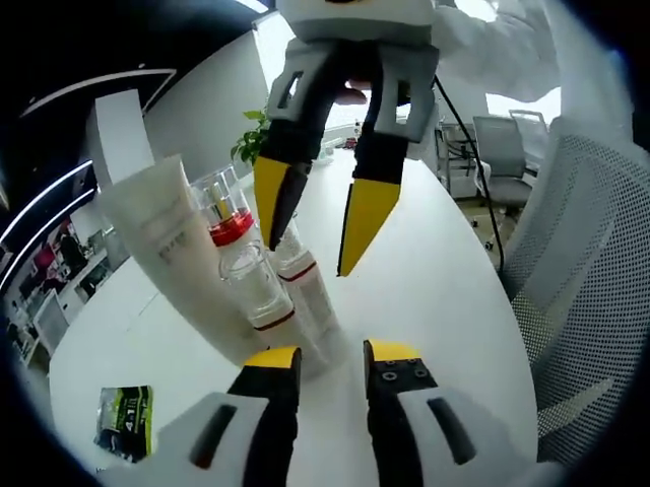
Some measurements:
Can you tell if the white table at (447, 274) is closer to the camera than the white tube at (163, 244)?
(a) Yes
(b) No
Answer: (b)
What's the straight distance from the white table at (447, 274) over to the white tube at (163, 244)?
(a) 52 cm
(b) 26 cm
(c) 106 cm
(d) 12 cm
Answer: (b)
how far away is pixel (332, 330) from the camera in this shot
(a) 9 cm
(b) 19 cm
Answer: (b)
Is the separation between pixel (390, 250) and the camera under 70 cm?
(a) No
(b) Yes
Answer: (b)
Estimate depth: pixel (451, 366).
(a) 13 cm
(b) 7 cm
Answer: (a)
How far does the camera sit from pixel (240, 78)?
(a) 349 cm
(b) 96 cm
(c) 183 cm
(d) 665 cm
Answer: (c)
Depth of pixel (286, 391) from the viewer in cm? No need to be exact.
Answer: 6 cm.
